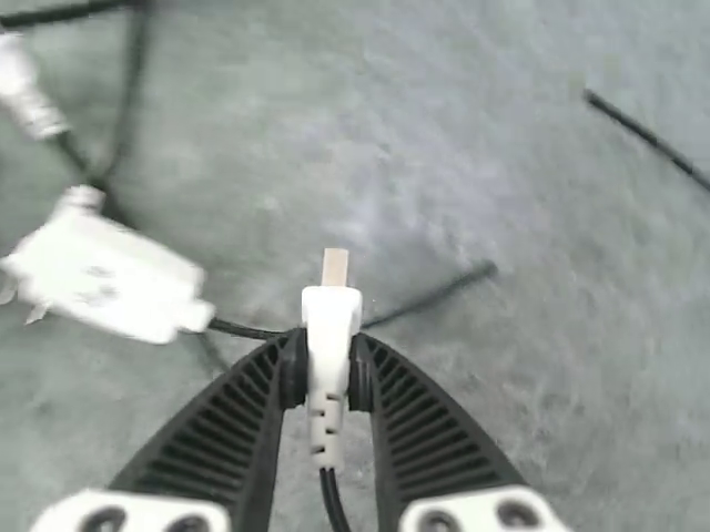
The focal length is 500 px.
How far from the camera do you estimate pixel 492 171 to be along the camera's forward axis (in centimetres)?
22.8

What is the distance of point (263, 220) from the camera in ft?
0.676

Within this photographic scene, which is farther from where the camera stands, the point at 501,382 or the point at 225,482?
the point at 501,382

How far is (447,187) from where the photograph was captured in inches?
8.78

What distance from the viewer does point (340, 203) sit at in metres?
0.213

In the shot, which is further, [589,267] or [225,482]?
[589,267]

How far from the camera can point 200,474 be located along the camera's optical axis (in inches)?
3.18

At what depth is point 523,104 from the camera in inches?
9.24

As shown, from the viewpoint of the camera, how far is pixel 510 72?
0.235m

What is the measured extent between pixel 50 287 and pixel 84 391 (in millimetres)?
41

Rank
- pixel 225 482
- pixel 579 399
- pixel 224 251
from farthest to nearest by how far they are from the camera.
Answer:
pixel 579 399 > pixel 224 251 > pixel 225 482

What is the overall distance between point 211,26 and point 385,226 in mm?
112

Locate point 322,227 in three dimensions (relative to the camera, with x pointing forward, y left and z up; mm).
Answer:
(210, 18, 16)

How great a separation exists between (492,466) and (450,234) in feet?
0.477

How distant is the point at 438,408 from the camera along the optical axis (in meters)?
0.100

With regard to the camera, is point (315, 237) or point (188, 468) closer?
point (188, 468)

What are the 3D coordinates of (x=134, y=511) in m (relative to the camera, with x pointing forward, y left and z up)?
(0.069, 0.032, -0.034)

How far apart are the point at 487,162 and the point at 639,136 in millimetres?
81

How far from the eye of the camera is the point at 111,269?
0.178m

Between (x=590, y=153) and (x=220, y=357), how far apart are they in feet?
0.629

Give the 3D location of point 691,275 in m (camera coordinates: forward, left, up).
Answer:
(0.241, -0.157, -0.004)

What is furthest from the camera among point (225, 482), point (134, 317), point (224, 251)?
point (224, 251)

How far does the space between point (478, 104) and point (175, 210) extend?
0.463ft
